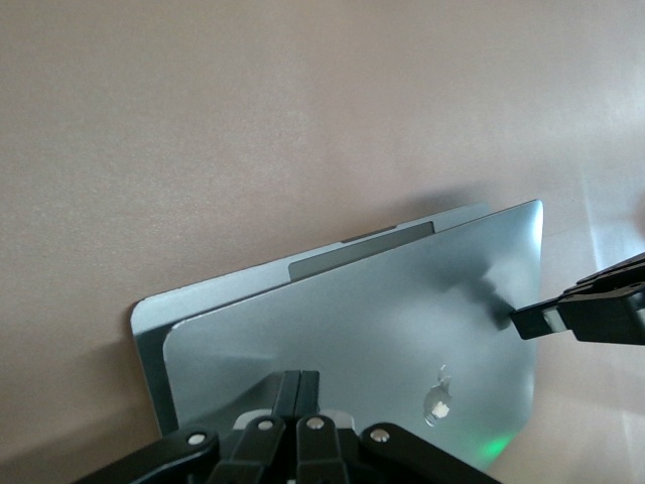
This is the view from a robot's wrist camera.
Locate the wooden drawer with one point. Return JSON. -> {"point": null}
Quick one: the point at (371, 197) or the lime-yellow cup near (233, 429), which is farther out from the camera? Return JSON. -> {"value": null}
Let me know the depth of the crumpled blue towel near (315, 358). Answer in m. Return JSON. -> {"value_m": null}
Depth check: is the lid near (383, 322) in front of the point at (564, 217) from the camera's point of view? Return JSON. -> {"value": true}
